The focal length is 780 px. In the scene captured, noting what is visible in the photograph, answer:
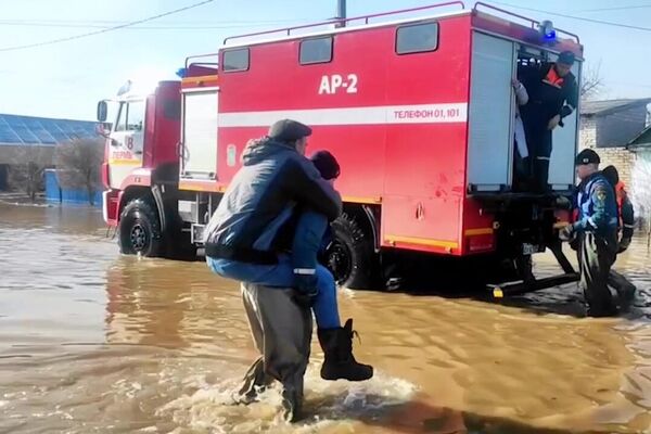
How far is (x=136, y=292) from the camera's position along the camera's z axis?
31.0 ft

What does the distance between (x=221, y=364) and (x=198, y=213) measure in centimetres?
629

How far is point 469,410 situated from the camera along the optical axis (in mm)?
5070

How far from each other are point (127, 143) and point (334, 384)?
915cm

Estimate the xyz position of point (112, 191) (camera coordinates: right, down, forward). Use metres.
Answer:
(-3.86, -0.46, 14.16)

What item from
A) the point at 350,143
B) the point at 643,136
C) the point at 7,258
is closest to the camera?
the point at 350,143

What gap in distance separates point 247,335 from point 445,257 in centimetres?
356

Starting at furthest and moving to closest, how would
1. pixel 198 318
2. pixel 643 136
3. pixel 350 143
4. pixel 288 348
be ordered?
pixel 643 136 → pixel 350 143 → pixel 198 318 → pixel 288 348

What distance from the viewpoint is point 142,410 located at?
193 inches

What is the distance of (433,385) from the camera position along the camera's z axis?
5.61 m

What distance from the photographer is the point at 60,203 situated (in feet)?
109

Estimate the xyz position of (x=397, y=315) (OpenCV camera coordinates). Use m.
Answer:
(0.77, 1.04, 8.30)

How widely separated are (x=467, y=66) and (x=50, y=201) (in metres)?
30.0

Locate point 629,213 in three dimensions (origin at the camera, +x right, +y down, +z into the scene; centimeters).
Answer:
(383, -5, 984)

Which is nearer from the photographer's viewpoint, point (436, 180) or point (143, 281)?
point (436, 180)

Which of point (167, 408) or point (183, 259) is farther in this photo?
point (183, 259)

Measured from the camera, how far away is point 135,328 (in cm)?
737

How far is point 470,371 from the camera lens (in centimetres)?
604

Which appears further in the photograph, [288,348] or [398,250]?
[398,250]

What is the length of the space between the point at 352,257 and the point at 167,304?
2332 millimetres

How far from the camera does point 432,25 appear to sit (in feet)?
28.0

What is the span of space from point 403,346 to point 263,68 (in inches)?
195

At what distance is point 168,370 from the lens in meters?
5.87
